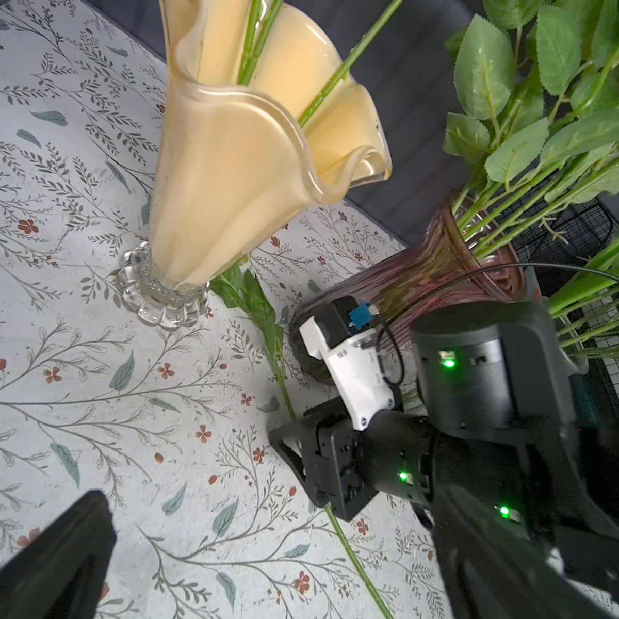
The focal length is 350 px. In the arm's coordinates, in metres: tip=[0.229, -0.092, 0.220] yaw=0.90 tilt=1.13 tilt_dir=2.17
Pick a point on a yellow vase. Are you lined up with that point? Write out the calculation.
Yellow vase: pixel (247, 166)
Spot straight below the gripper: (113, 534)
Offset right in the image ≈ -0.009 m, ignoring height (the point only appears right of the landing spot because of the viewpoint)
Offset up in the image ≈ 0.140 m
Image right, in the arm's axes = (cos(yaw), sin(yaw)) = (cos(0.90), sin(0.90)) = (0.622, 0.783)
Image up, in the arm's axes = (-sin(yaw), cos(yaw)) = (-0.783, 0.622)
Move = offset right × image right + offset up × image up = -0.009 × (0.622, 0.783) + 0.140 × (-0.783, 0.622) = (-0.115, 0.080) m
Goal = tip + move = (0.229, -0.092) + (-0.115, 0.080) = (0.114, -0.012) m
Distance to move = √((-0.115)² + 0.080²) = 0.140 m
Lined up (within 0.02 m)? 0.140 ≥ 0.02, so no
